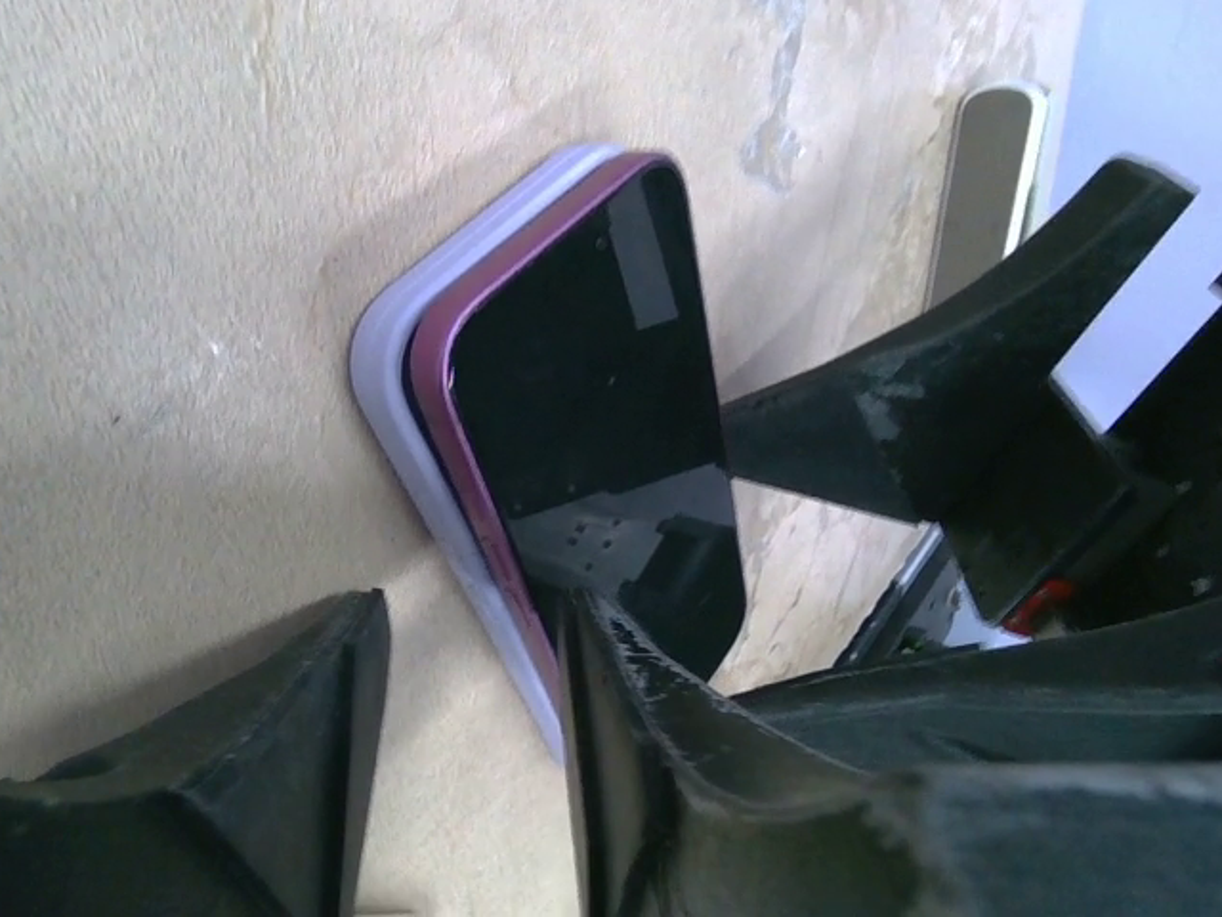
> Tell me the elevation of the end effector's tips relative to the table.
Approximately 1.7 cm.
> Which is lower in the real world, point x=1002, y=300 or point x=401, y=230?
Point x=401, y=230.
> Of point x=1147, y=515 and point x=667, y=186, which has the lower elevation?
Point x=667, y=186.
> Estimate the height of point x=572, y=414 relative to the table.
Approximately 2.2 cm.
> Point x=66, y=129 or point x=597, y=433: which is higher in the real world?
Point x=597, y=433.
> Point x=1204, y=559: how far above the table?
Approximately 11.4 cm.
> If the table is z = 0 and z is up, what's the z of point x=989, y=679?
Approximately 9.3 cm.
